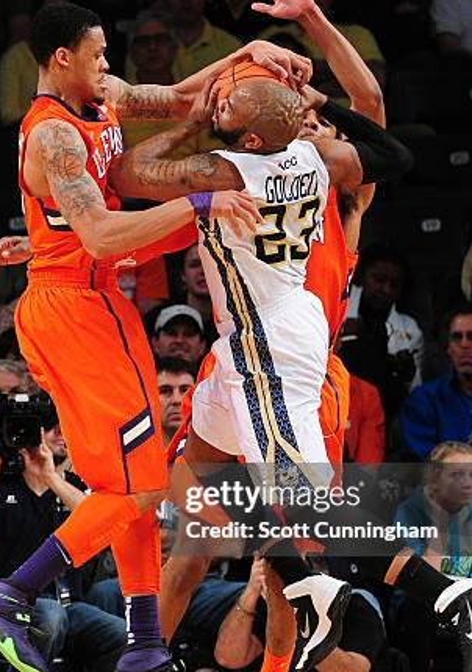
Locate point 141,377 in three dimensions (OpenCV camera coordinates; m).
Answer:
(-0.29, 0.13, 9.23)

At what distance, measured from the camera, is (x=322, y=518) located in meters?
10.8

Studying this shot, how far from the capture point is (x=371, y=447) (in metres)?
14.0

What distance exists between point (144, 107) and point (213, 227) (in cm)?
103

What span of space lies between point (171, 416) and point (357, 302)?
284cm

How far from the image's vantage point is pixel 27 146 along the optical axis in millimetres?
9209

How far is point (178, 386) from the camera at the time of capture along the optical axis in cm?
1311

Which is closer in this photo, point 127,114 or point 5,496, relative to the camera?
point 127,114

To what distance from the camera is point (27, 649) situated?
897 centimetres

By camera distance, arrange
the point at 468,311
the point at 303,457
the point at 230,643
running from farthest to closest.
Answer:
1. the point at 468,311
2. the point at 230,643
3. the point at 303,457

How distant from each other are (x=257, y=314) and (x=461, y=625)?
1.22 meters

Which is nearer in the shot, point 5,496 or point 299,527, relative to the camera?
point 299,527

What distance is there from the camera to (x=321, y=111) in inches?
381

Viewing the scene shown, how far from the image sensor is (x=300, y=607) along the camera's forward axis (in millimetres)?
9071

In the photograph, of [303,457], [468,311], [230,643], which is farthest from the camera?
[468,311]

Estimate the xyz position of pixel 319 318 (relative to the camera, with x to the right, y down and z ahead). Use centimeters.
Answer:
(27, -6, 959)

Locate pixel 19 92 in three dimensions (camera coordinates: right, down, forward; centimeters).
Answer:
(-128, -143, 1753)

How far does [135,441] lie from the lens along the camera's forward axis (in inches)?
358

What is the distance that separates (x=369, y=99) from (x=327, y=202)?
24.0 inches

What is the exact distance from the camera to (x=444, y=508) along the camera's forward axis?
12.9 meters

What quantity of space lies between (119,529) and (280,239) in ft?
3.51

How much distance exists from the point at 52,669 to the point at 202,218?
3499 millimetres

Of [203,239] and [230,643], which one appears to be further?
[230,643]
